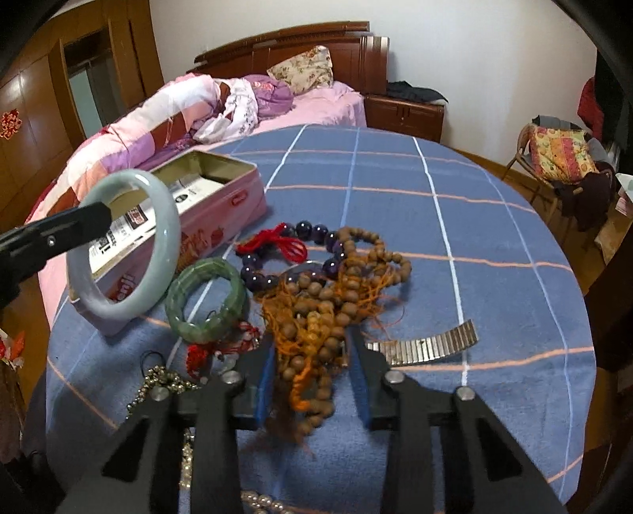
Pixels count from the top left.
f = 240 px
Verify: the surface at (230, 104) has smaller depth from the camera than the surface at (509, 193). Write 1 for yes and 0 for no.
0
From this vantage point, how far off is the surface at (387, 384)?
Somewhere near 7.0 cm.
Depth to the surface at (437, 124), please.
Maybe 114.4 cm.
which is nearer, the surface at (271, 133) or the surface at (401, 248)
It looks like the surface at (401, 248) is nearer.
